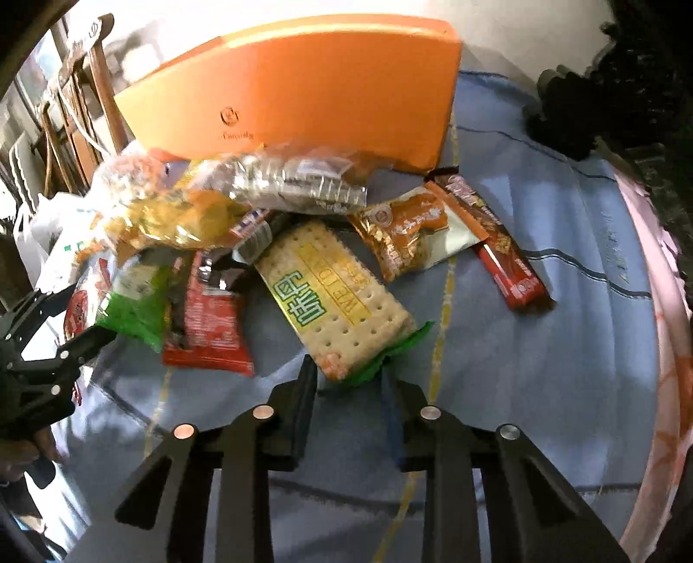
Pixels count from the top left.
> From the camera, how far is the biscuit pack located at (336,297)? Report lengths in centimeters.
13
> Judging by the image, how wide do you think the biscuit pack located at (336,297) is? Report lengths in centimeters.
5
